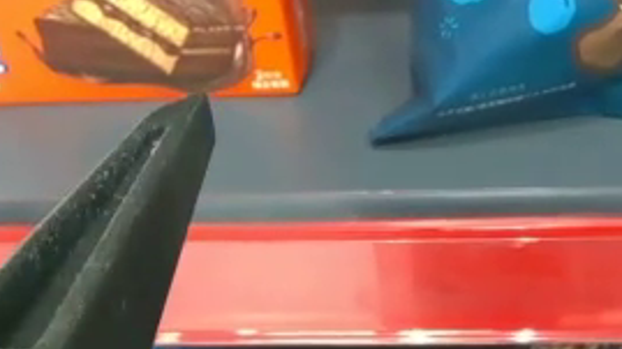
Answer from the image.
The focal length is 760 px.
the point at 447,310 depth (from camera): 24 centimeters
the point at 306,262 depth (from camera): 25 centimeters
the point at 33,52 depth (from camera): 30 centimeters
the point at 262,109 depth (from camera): 29 centimeters
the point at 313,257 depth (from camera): 24 centimeters
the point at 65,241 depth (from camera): 10 centimeters
